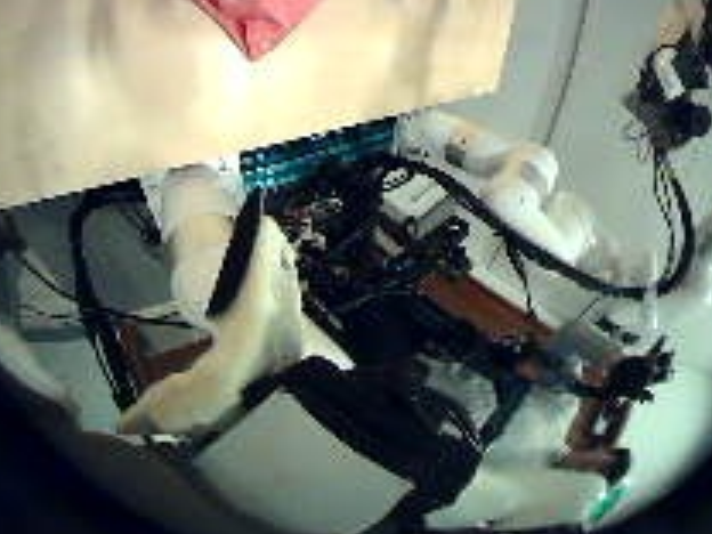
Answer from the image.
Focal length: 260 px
Depth estimate for point (193, 70), please. (Unit: mm) -> 184
Where along the depth axis is point (412, 296), counting from the camera (mm)? -> 828
please estimate depth for point (289, 100)
(Unit: mm) -> 270
Need the farther of point (552, 292) and point (251, 138) from the camera. -> point (552, 292)
Is it point (189, 203) or point (402, 63) that's farther from the camera? -> point (402, 63)
